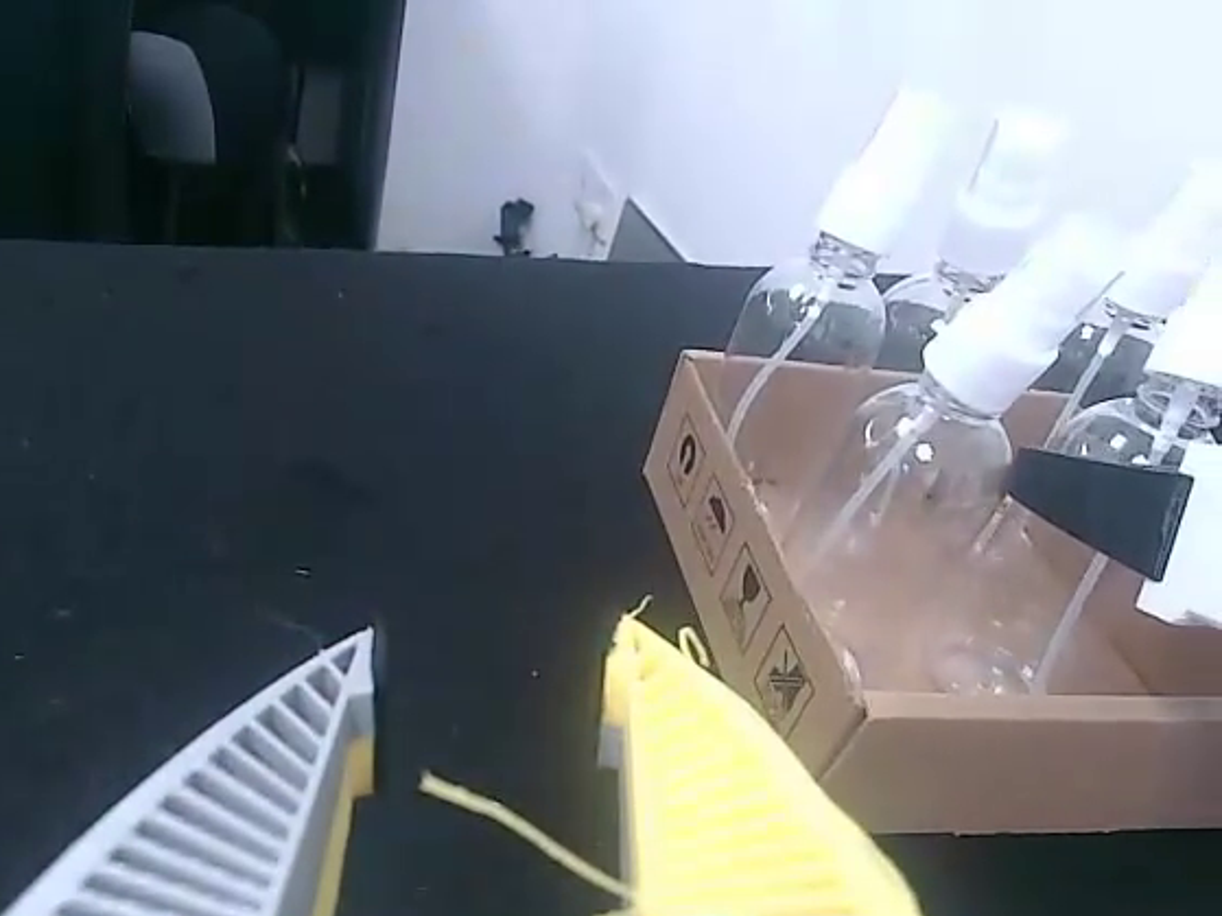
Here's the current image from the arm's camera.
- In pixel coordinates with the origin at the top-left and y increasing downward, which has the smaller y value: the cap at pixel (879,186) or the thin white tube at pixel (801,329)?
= the cap
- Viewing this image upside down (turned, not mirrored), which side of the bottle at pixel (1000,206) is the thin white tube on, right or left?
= right
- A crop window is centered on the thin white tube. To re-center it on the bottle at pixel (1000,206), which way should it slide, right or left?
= right
